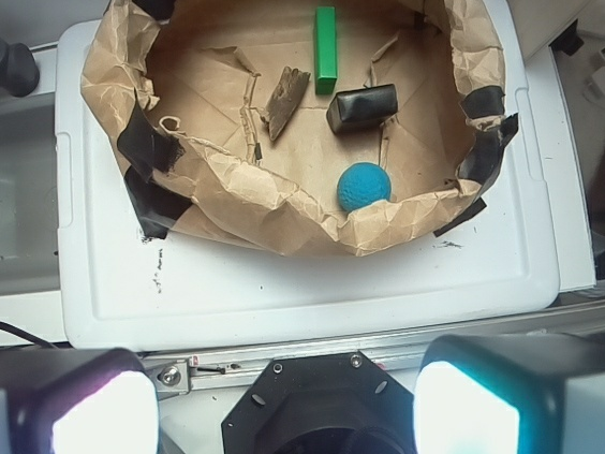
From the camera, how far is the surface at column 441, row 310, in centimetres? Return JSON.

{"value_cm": 28.6}

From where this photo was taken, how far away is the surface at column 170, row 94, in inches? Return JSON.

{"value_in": 11.5}

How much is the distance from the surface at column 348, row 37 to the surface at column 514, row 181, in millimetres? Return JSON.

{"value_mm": 186}

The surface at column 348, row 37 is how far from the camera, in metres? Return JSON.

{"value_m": 0.301}

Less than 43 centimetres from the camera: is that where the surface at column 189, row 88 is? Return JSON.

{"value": true}

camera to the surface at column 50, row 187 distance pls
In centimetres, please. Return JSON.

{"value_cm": 29.4}

